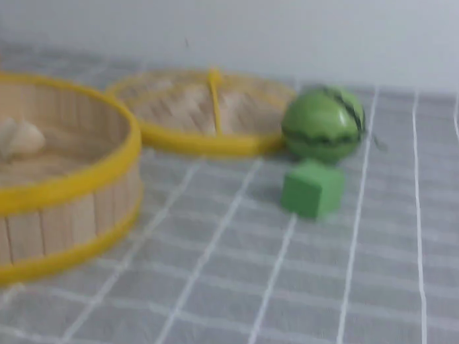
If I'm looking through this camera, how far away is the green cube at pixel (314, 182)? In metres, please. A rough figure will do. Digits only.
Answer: 0.46
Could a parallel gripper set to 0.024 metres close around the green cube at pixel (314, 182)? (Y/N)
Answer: N
